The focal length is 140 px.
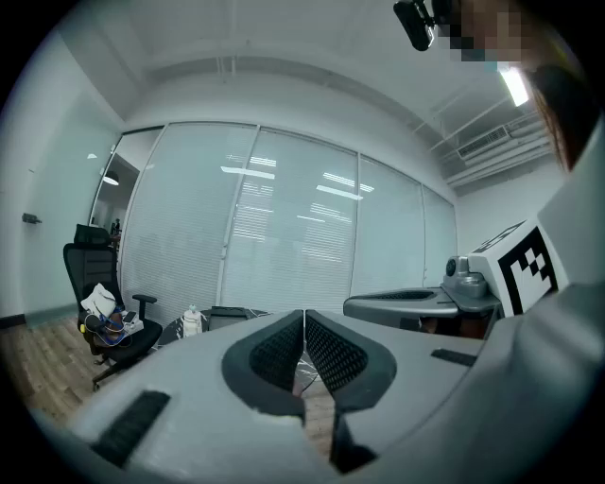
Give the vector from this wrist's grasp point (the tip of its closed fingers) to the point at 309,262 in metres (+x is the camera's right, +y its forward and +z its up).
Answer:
(0.044, 1.043, -0.126)

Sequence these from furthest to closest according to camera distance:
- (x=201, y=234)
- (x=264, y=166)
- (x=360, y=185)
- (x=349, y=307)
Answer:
(x=360, y=185)
(x=264, y=166)
(x=201, y=234)
(x=349, y=307)

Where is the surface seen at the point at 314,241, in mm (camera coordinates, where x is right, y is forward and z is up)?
(92, 1181, -9)

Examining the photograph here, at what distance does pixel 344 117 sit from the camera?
4.673 feet

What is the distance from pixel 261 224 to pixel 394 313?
1.106 metres

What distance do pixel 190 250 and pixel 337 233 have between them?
1.240 meters

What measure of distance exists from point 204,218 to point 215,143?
0.762 meters

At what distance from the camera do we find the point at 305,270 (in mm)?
1140

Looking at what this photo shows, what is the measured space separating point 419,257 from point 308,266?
137.5cm

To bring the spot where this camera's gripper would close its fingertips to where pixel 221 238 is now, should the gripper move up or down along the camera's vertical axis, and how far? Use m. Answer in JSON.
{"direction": "up", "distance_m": 0.067}

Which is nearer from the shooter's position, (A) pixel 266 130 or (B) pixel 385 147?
(A) pixel 266 130

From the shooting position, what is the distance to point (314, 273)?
45.33 inches

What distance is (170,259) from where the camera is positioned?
911 mm

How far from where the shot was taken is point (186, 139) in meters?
1.015

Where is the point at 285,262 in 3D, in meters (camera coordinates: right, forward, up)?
(-0.144, 1.113, -0.173)

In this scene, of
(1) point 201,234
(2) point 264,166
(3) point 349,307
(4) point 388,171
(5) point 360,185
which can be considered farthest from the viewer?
(4) point 388,171

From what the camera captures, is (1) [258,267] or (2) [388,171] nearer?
(1) [258,267]

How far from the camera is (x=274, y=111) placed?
1.242 meters

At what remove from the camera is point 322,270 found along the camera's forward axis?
1.168m

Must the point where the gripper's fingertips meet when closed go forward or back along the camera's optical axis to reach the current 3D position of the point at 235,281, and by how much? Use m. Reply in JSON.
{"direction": "forward", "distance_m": 0.907}

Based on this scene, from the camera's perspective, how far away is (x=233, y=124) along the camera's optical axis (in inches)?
44.73

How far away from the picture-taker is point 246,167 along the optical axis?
1.125 metres

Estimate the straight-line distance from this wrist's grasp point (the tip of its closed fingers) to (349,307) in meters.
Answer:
0.040

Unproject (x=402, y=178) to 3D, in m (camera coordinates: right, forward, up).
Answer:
(1.251, 1.510, 0.788)

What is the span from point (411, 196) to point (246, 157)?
6.340ft

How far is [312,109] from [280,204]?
1.316 meters

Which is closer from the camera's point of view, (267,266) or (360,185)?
(267,266)
